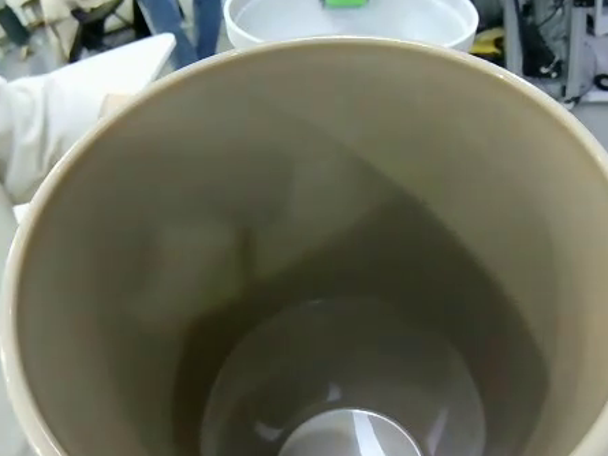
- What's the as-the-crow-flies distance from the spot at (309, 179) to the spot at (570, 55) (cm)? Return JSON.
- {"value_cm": 197.0}
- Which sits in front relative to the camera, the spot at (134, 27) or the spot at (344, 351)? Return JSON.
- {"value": "spot at (344, 351)"}
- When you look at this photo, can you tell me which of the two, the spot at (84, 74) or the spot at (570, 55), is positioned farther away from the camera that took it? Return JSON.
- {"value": "spot at (570, 55)"}
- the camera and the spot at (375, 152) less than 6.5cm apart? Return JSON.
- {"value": false}
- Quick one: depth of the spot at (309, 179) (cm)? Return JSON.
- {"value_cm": 13.6}
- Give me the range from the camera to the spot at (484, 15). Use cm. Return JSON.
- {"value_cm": 197.5}
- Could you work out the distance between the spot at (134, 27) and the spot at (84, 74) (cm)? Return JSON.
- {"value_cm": 275.6}
